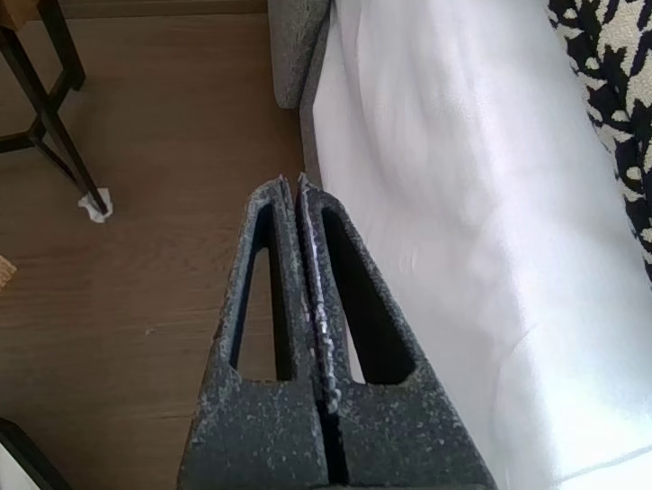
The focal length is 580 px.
Query: Has the surface at column 226, row 222 got more than 130 centimetres of space between it and the camera? Yes or no?
Result: No.
Query: distance camera the surface at column 48, row 287
Use centimeters. A rough figure will do.
Result: 77 centimetres.
Query: Can you tell how far the surface at column 111, row 422 is from the camera (centimeters)? A rough figure will do.
Result: 72 centimetres.
Query: Tell me how far into the scene the surface at column 51, row 394 sits, measured from the camera. Use centimeters. A rough figure will do.
Result: 73 centimetres.
Query: Is the surface at column 78, row 299 at less than 130 centimetres from the camera? Yes or no?
Result: Yes.
Query: What's the range from the camera to the surface at column 46, row 403 (centimeters)? A rough figure will do.
Result: 72 centimetres.
Query: how far apart the surface at column 226, row 222 and the surface at column 51, row 394
Use centimeters. A rough figure will do.
Result: 33 centimetres.
